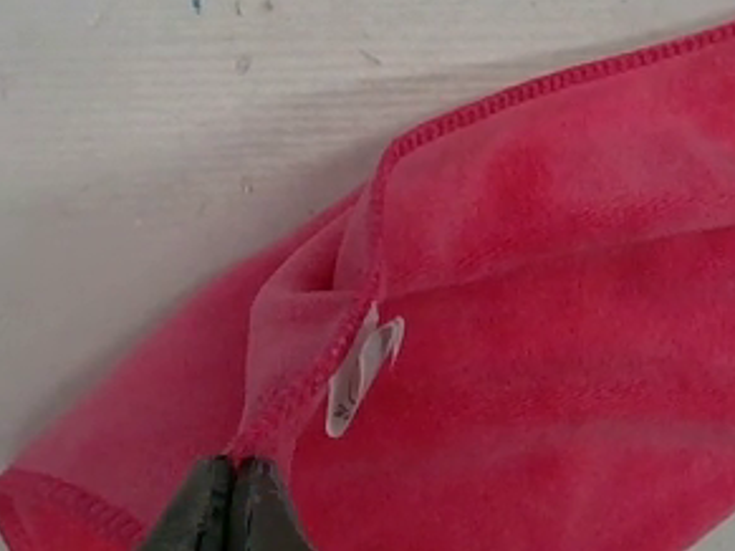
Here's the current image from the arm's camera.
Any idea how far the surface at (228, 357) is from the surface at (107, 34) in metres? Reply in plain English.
Close to 0.085 m.
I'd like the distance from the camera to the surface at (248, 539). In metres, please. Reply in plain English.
0.105 m or so.
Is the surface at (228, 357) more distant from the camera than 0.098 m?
Yes.
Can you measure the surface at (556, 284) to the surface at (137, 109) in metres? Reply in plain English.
Estimated: 0.118 m.
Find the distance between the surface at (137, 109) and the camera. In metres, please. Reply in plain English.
That's 0.243 m.
